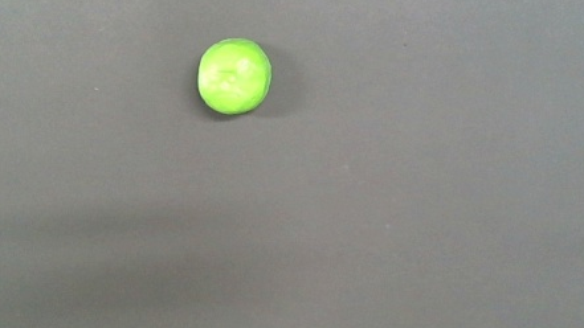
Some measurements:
Could you estimate how far the apple is from the camera? Answer: 47.6 cm
How wide is the apple, so I know how far to open the claw? Answer: 7.1 cm
